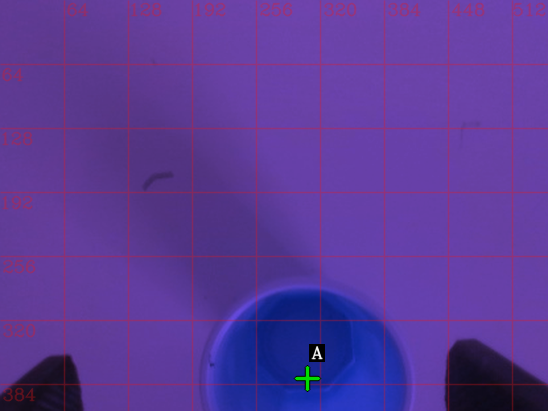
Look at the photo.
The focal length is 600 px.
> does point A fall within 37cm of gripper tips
yes
